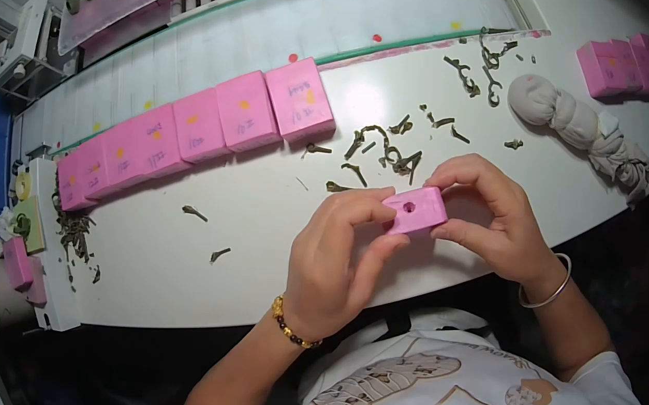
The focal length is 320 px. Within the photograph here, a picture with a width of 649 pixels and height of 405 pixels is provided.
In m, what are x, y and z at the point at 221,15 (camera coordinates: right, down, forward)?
(-0.128, -0.229, 0.328)

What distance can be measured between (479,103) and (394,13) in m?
0.139

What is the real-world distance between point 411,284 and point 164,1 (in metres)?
0.483

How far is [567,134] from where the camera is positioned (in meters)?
0.270

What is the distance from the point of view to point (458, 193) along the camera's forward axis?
28.5 centimetres

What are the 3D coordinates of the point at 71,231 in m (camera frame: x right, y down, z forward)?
(-0.358, 0.055, 0.346)

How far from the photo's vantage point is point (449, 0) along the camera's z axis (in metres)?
0.301

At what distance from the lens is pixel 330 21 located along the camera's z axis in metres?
0.313

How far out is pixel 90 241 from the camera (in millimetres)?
352

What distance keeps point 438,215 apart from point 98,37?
526 mm

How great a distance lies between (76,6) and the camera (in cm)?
24.4

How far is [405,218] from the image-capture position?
242mm

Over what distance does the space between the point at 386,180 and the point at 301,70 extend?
139 millimetres

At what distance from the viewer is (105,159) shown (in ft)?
1.027

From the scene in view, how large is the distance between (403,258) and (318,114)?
6.48 inches

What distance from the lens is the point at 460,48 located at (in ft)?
1.014

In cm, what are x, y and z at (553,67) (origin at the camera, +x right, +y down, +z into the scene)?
(29.4, -15.8, 29.6)
